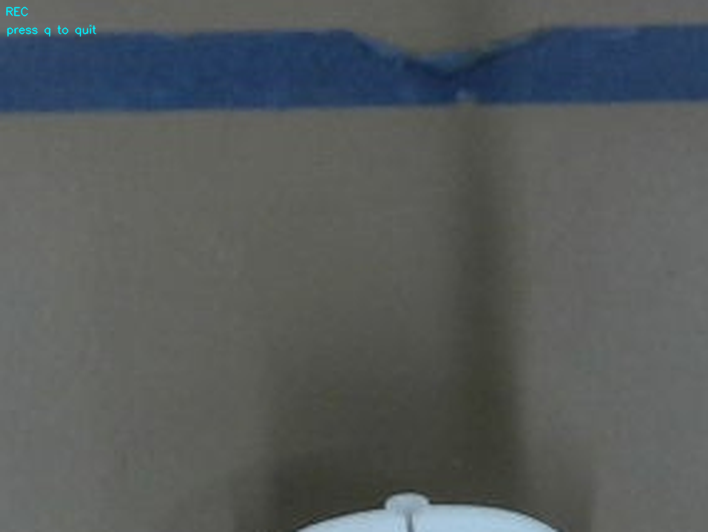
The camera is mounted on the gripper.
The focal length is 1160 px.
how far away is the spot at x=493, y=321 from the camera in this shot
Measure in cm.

16.1

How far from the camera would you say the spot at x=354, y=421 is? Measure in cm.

16.3

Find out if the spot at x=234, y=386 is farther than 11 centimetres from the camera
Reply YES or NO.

YES.

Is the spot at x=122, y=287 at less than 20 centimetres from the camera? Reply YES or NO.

YES.

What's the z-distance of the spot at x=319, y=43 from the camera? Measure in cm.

15.2

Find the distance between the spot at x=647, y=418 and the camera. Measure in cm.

16.5

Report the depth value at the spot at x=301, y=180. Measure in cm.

15.6

